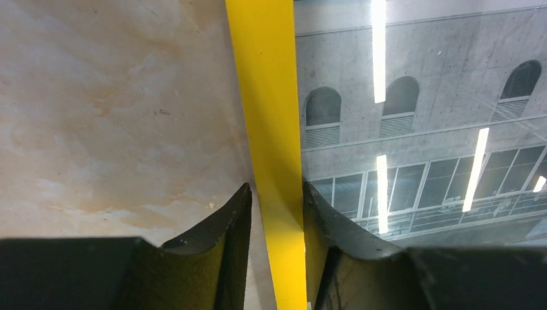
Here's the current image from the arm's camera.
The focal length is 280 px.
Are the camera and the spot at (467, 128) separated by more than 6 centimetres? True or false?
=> true
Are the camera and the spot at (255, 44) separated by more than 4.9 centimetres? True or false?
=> true
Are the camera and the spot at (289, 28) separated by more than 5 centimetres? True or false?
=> true
